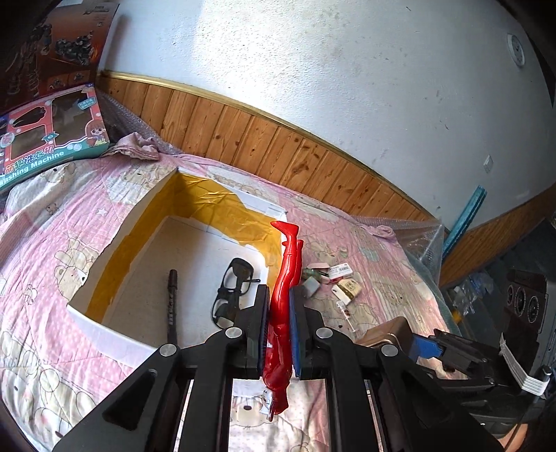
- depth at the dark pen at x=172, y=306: 27.1 cm
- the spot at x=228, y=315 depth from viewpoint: 29.1 cm
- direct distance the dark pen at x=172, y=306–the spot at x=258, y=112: 58.4 cm
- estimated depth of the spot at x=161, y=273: 31.2 cm
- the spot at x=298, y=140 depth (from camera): 65.5 cm
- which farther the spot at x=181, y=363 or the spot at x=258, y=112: the spot at x=258, y=112
